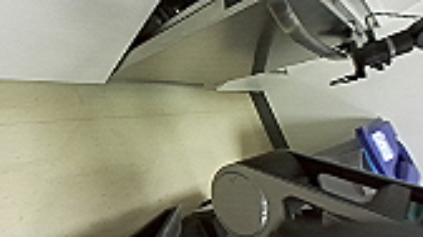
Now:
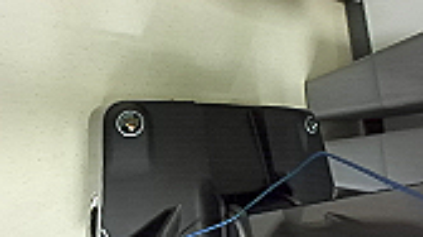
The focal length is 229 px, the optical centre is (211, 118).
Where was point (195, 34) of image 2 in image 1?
[122, 143]
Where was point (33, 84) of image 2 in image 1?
out of view
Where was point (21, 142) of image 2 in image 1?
out of view
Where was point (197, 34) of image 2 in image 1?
[125, 142]
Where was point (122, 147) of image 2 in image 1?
out of view
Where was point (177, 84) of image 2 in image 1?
[115, 204]
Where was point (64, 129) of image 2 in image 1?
out of view
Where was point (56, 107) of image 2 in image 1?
out of view
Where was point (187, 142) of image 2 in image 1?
out of view
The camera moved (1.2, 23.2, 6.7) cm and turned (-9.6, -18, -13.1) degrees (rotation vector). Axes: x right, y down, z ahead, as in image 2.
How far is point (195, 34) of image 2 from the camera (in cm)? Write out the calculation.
Same point in image 1: (122, 143)
Lens distortion: small
Corrected for the turn = (122, 143) rotated by (9.6, 18, 13.1) degrees = (199, 93)
Disparity in y = 93 - 34 = 59 px
Pixels from centre = 93 - 118 = -25 px
Depth = (focal length * move down - pixels from centre * move ahead) / disparity = (229 * 23.2 - (-25) * 6.7) / 59 = (5312.8 - (-167.5)) / 59 = 5480.3 / 59 = 92.9 cm
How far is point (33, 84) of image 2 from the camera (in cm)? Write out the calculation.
Same point in image 1: out of view, so can't triangulate
Estimated depth ~ 64.8 cm
